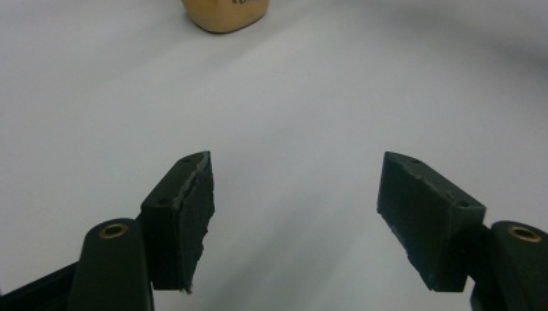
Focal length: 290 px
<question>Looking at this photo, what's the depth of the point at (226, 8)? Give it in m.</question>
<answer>around 0.259 m</answer>
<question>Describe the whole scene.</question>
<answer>A pale, mostly bare surface with soft shadows fills the view. Two dark gripper fingers reach in from the lower left and lower right, with nothing between them. At the top, left of center, the rounded lower part of a tan object with some dark markings is visible, cut off by the edge of the photo.</answer>
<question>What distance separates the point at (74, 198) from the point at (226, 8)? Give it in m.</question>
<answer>around 0.194 m</answer>
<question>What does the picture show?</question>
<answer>Two black gripper fingers are held open over a plain white surface, with part of a tan object at the top edge.</answer>
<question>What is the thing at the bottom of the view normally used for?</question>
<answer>Gripping and picking up objects</answer>
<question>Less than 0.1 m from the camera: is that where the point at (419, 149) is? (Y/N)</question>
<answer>N</answer>
